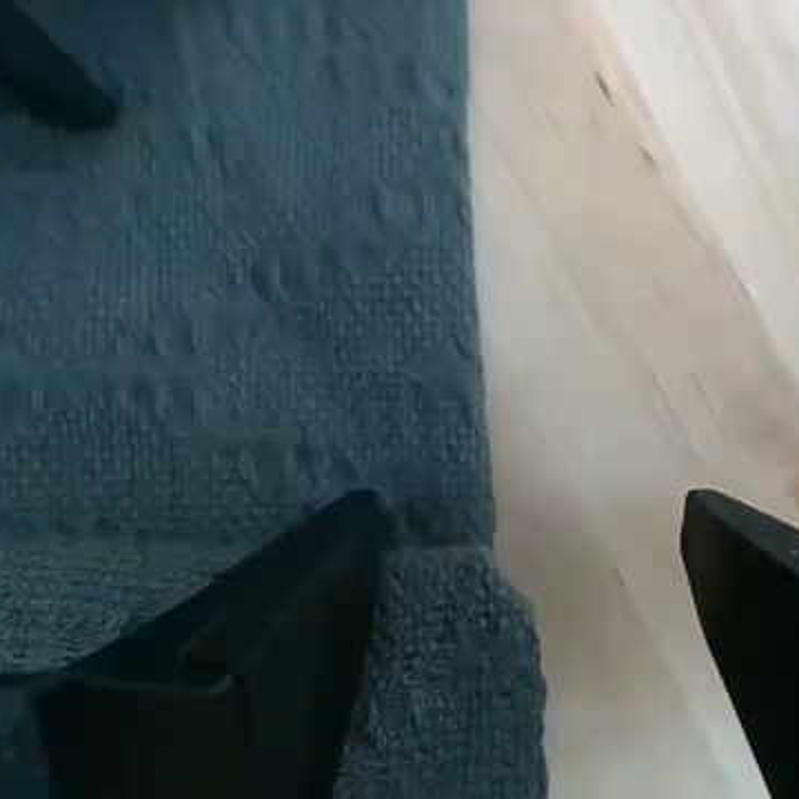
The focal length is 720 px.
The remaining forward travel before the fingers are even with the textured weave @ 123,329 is 25 mm.
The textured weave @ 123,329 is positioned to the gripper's left.
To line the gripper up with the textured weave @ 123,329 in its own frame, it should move 72 mm left and 24 mm up.
